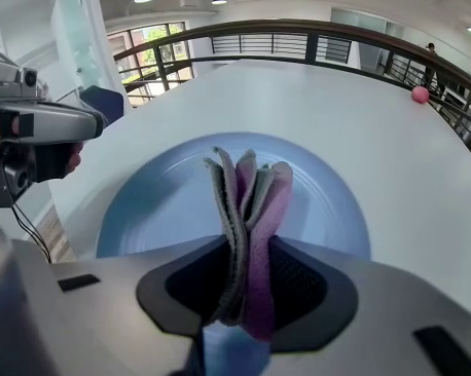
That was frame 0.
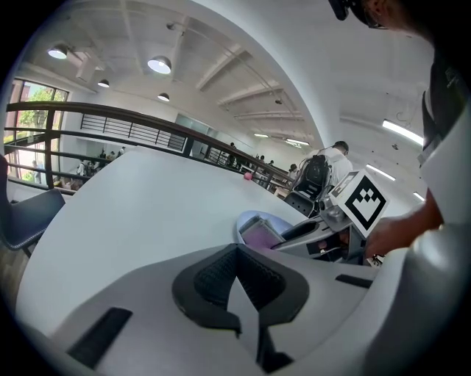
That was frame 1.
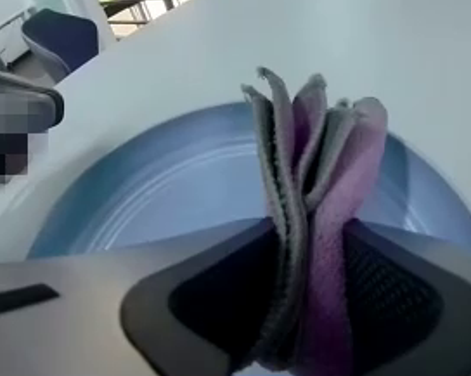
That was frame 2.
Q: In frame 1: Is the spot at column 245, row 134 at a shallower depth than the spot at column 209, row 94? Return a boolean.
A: false
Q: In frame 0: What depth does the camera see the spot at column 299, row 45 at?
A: 408.8 cm
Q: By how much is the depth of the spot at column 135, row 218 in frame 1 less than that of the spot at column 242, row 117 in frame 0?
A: 14.7 cm
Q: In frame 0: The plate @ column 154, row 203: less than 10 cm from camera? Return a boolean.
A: false
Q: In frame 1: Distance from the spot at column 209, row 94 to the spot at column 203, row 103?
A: 59.2 cm
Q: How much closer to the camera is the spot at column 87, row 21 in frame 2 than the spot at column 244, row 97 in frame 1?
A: 289.9 cm
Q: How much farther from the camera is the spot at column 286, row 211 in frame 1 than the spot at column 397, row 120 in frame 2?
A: 44.8 cm
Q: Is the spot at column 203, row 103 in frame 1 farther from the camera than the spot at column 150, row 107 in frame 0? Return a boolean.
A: true
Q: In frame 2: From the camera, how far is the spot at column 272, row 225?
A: 10.1 cm
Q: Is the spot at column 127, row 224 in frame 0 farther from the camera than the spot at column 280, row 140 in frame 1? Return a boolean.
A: false
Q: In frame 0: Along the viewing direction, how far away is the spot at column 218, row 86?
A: 44.7 cm
